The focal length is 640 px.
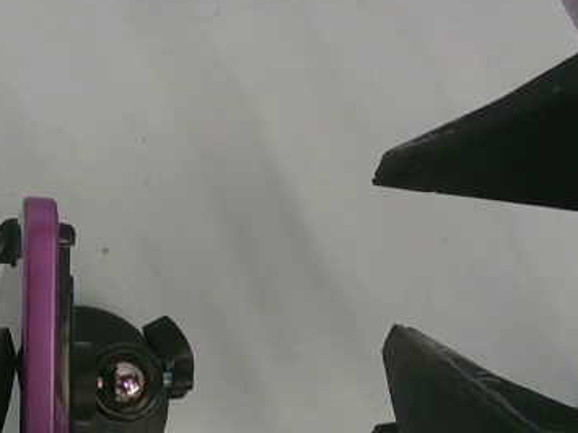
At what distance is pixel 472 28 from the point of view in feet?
1.99

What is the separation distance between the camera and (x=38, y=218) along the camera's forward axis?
0.458 feet

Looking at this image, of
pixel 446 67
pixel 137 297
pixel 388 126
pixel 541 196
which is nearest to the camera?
pixel 541 196

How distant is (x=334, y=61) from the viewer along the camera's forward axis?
0.53m

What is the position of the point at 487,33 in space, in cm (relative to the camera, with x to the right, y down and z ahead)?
(17.8, -16.5, 61.4)

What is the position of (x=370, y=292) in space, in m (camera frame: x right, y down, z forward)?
(0.059, 0.056, 0.477)

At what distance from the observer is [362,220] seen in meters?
0.49

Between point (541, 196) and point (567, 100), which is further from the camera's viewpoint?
point (541, 196)

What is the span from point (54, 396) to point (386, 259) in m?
0.38

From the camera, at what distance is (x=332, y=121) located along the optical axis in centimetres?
51.0

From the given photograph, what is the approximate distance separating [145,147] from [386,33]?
24.4cm

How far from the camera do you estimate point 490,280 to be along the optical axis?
1.733 ft

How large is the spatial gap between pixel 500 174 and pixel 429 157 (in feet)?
0.08

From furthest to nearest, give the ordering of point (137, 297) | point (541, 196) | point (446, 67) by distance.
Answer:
point (446, 67), point (137, 297), point (541, 196)

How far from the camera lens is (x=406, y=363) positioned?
5.34 inches

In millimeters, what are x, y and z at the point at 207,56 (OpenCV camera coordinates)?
(-61, -119, 478)

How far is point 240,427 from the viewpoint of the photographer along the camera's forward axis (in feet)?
1.32

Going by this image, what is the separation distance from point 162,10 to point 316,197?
18.0 cm

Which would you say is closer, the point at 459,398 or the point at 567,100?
the point at 459,398

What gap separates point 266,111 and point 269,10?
0.294 feet

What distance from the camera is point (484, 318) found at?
515 mm

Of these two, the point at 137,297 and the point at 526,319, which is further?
the point at 526,319

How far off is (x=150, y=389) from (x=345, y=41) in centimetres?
39.2
